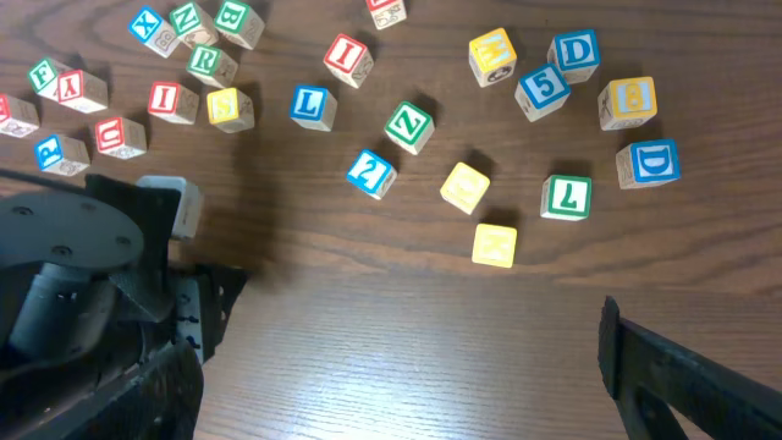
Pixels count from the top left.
Where is the yellow cube seen at (493,248) vertically in the frame compared to the blue-framed cube seen at (313,104), up or down?
down
Is the yellow cube seen at (493,248) more than 5 cm in width? True or false?
False
Tell me whether the yellow cube seen at (493,248) is left or right of the blue-framed cube seen at (313,104) in the image.
right
